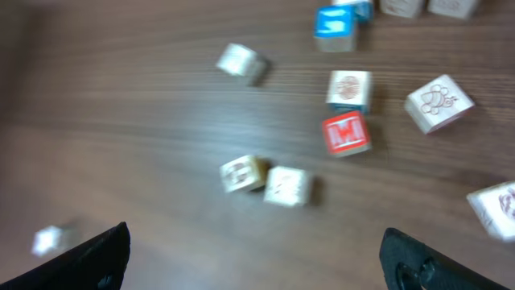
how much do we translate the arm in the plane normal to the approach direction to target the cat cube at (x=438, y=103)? Move the gripper 13.8 cm to the right and 1.8 cm up.
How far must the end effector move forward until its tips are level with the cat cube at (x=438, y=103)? 11.9 cm ahead.
